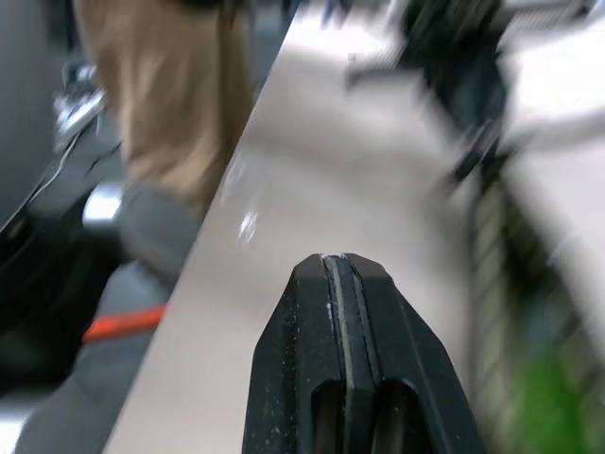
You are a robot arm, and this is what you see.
Is the point at (x=150, y=55) further away from the camera than the point at (x=440, y=365)?
yep

What is the depth value of the point at (x=379, y=308)?
It's 68 mm away.

camera distance: the point at (x=309, y=130) less than the point at (x=476, y=21)?
nope

Find the distance between the point at (x=402, y=314) and the camera.
About 67 mm from the camera.

Please compute the straight-line distance between the point at (x=379, y=308) and the point at (x=440, y=365).
~14 mm

Please estimate how far the point at (x=476, y=21) lies from the point at (x=150, y=55).
Best guess: 589 mm.

